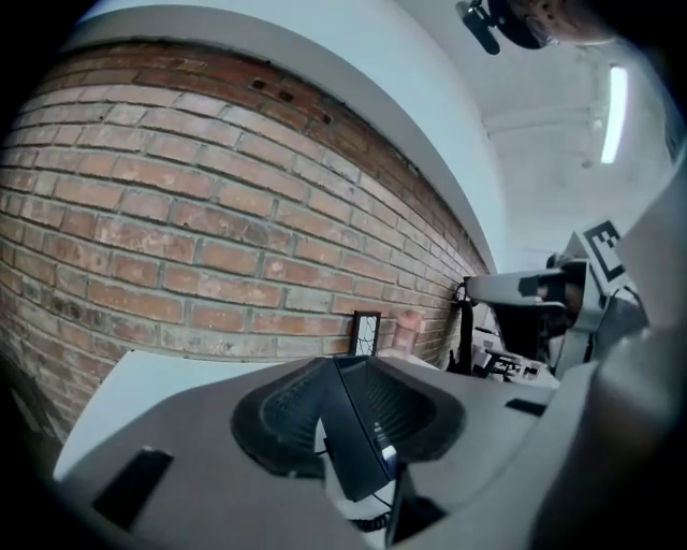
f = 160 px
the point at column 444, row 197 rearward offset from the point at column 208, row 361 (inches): 13.6
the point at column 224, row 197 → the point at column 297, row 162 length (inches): 6.7
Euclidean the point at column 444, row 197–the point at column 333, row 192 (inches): 20.9
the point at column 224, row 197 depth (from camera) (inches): 9.4
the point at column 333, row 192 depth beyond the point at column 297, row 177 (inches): 2.1
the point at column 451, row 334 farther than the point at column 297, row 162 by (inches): 27.2
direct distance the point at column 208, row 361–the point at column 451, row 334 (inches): 51.1
